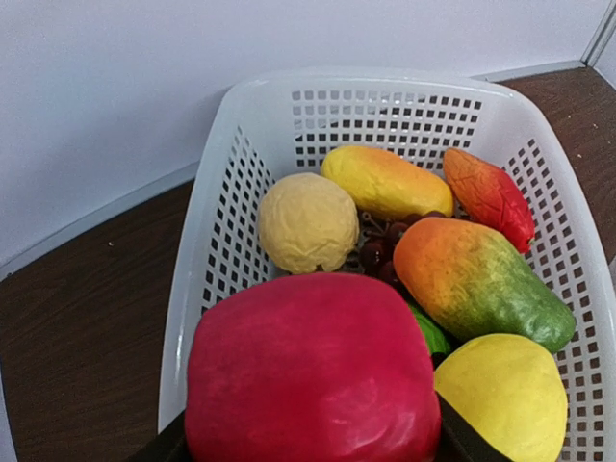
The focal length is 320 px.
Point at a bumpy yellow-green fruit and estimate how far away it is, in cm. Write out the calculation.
Location: (309, 223)
Edge pixels: (259, 227), (357, 218)
Size in the image = sqrt((357 - 259)^2 + (227 - 218)^2) = 98 px
Physical size: about 6.8 cm
Depth = focal length * physical size / size in the image = 320 * 6.8 / 98 = 22.2 cm
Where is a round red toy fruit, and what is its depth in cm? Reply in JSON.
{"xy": [311, 366], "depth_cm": 6.2}
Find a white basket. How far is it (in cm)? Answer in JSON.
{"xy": [279, 122], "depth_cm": 26.1}
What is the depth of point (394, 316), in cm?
7.7
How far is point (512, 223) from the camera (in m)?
0.200
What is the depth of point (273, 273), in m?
0.261
